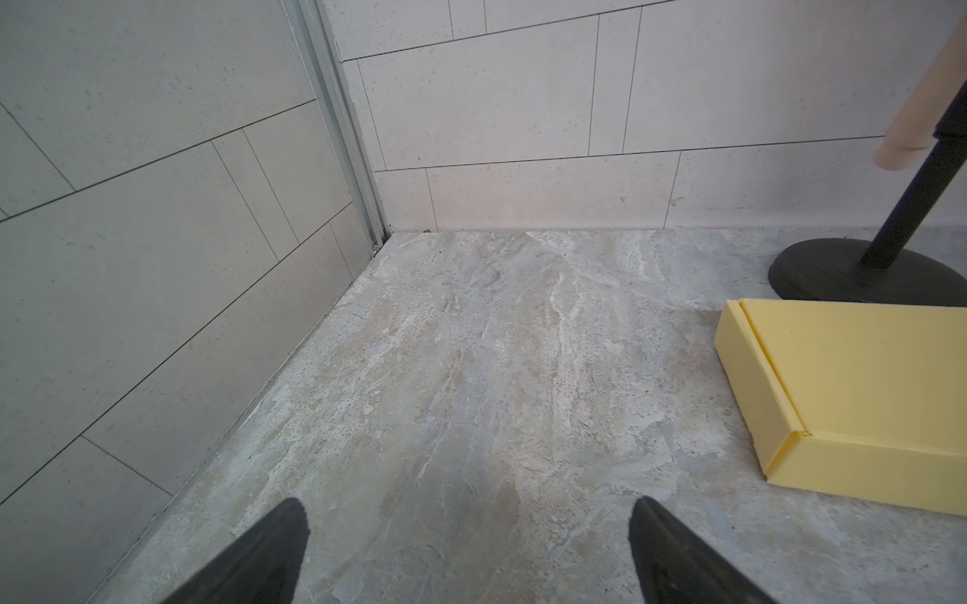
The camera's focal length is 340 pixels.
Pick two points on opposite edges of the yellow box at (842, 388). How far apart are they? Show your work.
Real size ≈ 11.6 cm
Edge pixels: (838, 494), (846, 303)
Size in pixels = √((846 - 838)² + (494 - 303)²) = 191 px
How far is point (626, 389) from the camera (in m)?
0.251
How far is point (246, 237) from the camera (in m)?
0.353
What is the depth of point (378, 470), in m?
0.234
